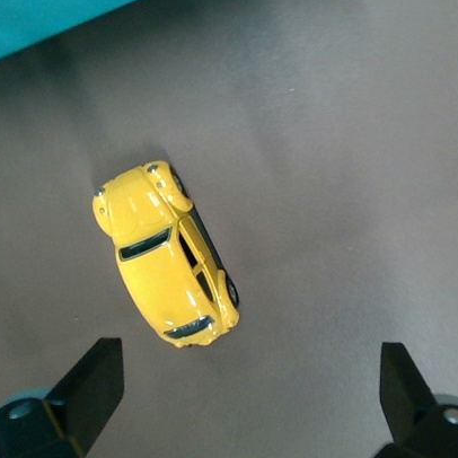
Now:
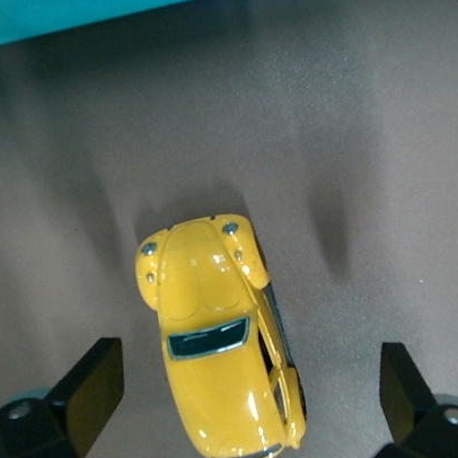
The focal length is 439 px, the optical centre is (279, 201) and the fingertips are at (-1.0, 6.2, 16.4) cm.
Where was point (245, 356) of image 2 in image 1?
[169, 251]
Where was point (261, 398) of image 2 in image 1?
[187, 282]
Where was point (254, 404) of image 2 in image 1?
[182, 286]
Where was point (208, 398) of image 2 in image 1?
[149, 285]
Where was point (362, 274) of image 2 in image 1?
[262, 195]
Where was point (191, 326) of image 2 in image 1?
[133, 239]
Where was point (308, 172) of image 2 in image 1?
[210, 121]
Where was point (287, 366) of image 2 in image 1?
[216, 267]
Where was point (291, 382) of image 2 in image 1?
[219, 278]
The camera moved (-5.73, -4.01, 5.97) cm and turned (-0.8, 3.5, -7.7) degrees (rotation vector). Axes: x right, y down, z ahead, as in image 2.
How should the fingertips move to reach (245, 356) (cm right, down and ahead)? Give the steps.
Same point in image 1: (169, 251)
Lens distortion: small
With the camera's turn undone = (169, 251) rotated by (0.8, -3.5, 7.7) degrees = (135, 228)
Shift in y = 228 − 356 = -128 px
Pixels from centre = 228 − 201 = 27 px
Depth = (focal length × move down − pixels from centre × move ahead) / shift = (439 × (-4.01) − 27 × 5.97) / (-128) = (-1760.39 − 161.19) / (-128) = -1921.58 / (-128) = 15.0 cm
Right of the camera = (x − centre x) × depth / focal length = (245 − 279) × 15.0 / 439 = -1.2 cm
Down from the camera = (y − centre y) × depth / focal length = (356 − 201) × 15.0 / 439 = 5.3 cm
From the fingertips = (right, down, depth) − fingertips = (-1.2, 5.3, 15.0) − (-1.0, 6.2, 16.4) = (-0.2, -0.9, -1.4) cm
Between the fingers? maybe
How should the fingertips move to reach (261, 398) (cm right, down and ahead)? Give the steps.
Same point in image 1: (187, 282)
Lens distortion: small
With the camera's turn undone = (187, 282) rotated by (0.8, -3.5, 7.7) degrees = (149, 262)
Shift in y = 262 − 398 = -136 px
Pixels from centre = 262 − 201 = 61 px
Depth = (focal length × move down − pixels from centre × move ahead) / shift = (439 × (-4.01) − 61 × 5.97) / (-136) = (-1760.39 − 364.17) / (-136) = -2124.56 / (-136) = 15.6 cm
Right of the camera = (x − centre x) × depth / focal length = (261 − 279) × 15.6 / 439 = -0.6 cm
Down from the camera = (y − centre y) × depth / focal length = (398 − 201) × 15.6 / 439 = 7.0 cm
From the fingertips = (right, down, depth) − fingertips = (-0.6, 7.0, 15.6) − (-1.0, 6.2, 16.4) = (0.4, 0.8, -0.8) cm
Between the fingers? yes
